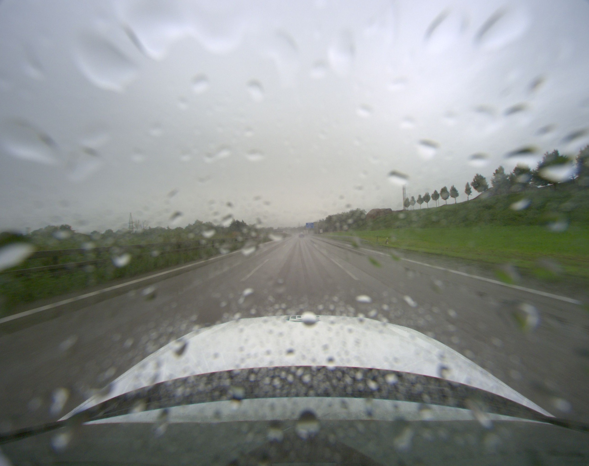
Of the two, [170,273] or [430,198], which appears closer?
[170,273]

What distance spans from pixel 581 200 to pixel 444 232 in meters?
14.0

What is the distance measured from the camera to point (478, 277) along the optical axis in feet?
23.0

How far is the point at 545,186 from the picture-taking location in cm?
3666

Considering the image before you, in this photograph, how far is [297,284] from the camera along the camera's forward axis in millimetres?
6557

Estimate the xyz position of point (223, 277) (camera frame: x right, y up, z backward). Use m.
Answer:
(-2.70, -1.61, -7.88)

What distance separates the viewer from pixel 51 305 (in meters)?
4.98

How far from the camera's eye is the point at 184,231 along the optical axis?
14.5 meters

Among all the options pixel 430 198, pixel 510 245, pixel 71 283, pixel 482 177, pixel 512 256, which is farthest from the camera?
pixel 430 198

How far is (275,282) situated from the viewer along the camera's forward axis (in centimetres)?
678

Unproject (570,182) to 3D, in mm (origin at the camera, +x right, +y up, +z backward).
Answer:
(39979, 7194, -32453)

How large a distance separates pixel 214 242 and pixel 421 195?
7795cm

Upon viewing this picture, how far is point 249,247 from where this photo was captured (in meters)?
24.5

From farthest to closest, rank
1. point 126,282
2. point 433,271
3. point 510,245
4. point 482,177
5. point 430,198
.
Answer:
1. point 430,198
2. point 482,177
3. point 510,245
4. point 433,271
5. point 126,282

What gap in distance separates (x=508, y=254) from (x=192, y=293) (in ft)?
54.2

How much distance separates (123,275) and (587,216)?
132ft

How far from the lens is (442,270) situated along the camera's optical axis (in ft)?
27.4

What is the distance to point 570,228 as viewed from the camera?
829 inches

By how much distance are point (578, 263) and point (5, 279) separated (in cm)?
1921

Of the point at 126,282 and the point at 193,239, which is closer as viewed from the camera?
the point at 126,282

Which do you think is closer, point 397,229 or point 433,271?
point 433,271

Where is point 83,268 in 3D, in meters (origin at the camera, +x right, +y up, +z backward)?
(-6.78, -1.16, -6.95)

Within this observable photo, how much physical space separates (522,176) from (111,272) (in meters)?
53.9
